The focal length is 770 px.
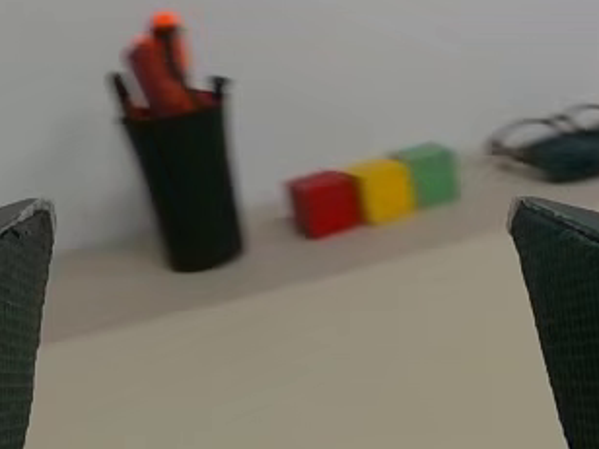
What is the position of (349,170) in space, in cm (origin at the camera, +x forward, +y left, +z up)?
(58.4, -3.6, 4.1)

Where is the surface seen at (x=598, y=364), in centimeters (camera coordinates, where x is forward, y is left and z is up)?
(8.7, -3.1, -1.5)

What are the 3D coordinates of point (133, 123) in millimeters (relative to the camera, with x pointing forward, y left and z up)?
(514, 114, 69)

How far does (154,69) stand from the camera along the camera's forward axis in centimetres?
50.2

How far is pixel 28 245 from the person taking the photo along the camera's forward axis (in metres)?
0.092

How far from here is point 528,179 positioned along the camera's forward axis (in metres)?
0.610

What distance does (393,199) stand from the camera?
1.902ft

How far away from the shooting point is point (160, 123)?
0.508 m

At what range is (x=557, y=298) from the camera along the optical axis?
0.097 m

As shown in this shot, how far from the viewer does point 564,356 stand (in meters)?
0.095

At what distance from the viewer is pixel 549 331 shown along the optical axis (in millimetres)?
100

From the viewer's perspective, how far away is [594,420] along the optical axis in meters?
0.088
